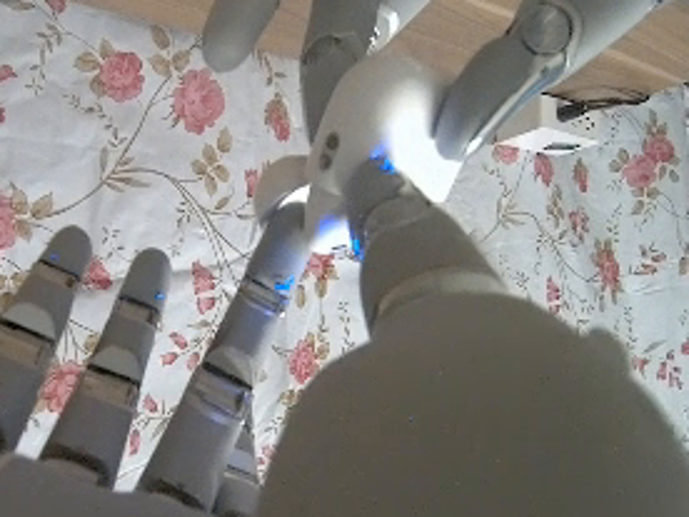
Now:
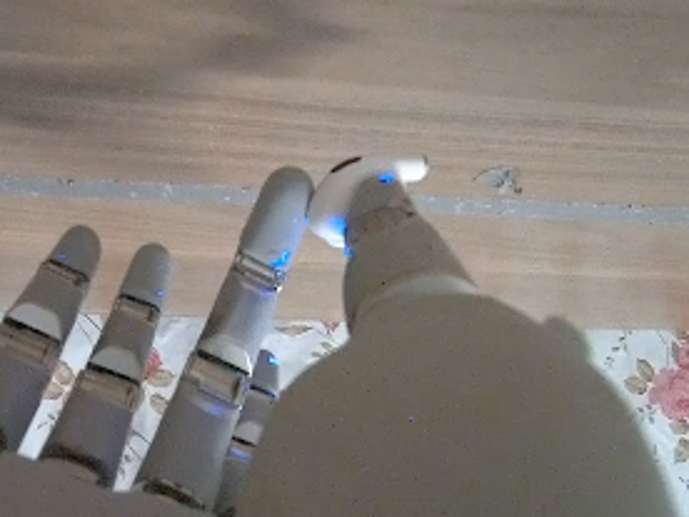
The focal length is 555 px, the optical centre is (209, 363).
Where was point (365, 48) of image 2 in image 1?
out of view
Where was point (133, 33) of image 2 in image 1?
out of view
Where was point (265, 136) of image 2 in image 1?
out of view
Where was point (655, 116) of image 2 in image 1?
out of view
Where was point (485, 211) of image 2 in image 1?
out of view
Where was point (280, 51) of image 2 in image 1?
out of view
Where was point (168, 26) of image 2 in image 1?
out of view
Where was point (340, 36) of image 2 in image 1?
out of view
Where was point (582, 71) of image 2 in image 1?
out of view
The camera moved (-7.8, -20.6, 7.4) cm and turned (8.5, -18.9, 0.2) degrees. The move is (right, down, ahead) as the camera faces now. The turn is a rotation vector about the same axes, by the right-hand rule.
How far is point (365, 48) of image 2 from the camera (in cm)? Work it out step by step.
In image 1: out of view, so can't triangulate
Depth ≈ 16.2 cm
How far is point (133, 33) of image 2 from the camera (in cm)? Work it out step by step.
In image 1: out of view, so can't triangulate
Depth ≈ 15.6 cm
